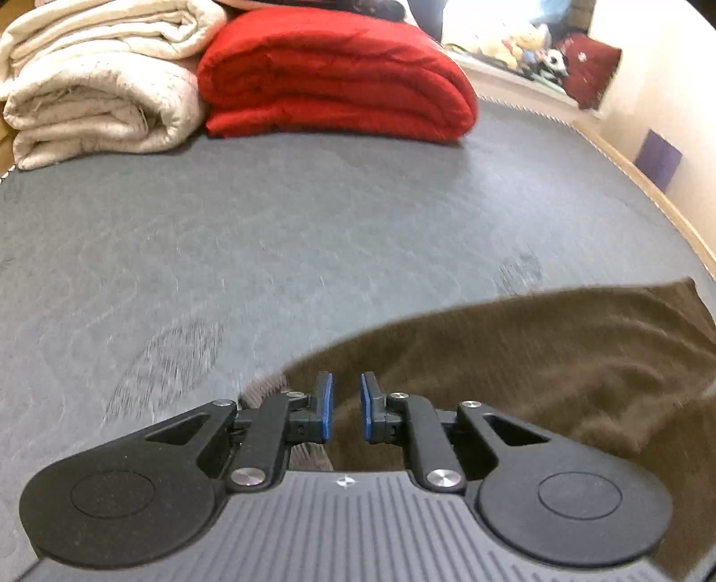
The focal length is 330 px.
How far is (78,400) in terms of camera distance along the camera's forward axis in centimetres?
23.2

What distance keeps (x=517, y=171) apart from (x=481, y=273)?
17.18 inches

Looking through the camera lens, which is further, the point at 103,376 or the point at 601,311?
the point at 601,311

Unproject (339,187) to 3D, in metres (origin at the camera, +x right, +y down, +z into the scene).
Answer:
(-0.018, -0.175, 0.499)

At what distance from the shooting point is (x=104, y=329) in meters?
0.287

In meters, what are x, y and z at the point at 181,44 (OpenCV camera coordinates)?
(-0.322, -0.487, 0.428)

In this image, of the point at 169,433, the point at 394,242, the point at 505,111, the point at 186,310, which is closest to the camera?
the point at 169,433

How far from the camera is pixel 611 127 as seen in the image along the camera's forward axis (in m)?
1.164

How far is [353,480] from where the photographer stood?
6.1cm

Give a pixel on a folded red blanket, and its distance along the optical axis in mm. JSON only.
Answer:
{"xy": [331, 76], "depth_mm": 520}

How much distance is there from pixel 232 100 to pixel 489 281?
57.1cm

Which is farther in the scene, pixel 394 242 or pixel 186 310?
pixel 394 242

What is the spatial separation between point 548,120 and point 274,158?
1387 mm

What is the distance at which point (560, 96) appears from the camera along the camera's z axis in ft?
3.604

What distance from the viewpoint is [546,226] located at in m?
0.524

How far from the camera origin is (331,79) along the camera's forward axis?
20.74 inches

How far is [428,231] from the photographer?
0.453 m

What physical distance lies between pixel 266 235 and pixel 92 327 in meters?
0.244

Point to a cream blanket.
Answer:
[99,90]

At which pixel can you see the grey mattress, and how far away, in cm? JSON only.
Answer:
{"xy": [313, 224], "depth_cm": 43.1}
